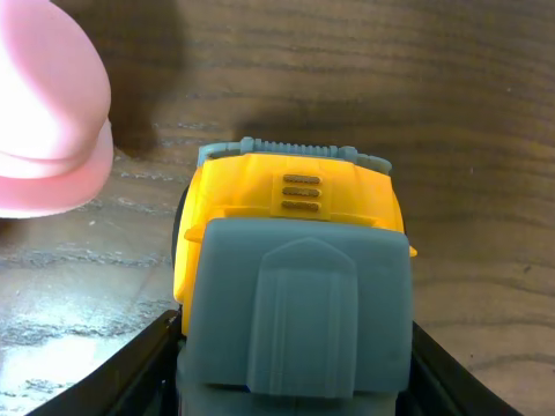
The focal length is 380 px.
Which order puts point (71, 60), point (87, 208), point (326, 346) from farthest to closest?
point (87, 208), point (71, 60), point (326, 346)

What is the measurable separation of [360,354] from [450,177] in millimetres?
94

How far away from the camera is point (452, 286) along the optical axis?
13.8 cm

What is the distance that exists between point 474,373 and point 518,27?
0.428 feet

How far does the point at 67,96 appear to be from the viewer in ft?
0.286

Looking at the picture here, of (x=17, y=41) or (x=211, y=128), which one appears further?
(x=211, y=128)

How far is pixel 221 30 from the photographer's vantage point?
0.129 metres

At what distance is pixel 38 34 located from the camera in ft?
0.269

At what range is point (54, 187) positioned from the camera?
9.5 centimetres

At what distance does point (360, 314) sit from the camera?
0.216 ft

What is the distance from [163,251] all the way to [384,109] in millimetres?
93

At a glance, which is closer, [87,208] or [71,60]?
[71,60]

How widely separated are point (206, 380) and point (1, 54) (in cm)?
7.7

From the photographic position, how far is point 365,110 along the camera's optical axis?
13.3 cm

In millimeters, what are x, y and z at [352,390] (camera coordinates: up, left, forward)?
(-31, -13, 63)

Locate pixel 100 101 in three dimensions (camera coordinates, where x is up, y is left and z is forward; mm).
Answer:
(27, 45, 96)

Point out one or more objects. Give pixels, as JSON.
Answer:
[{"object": "yellow truck", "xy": [288, 220]}]

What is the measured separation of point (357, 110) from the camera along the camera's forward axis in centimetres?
13.3
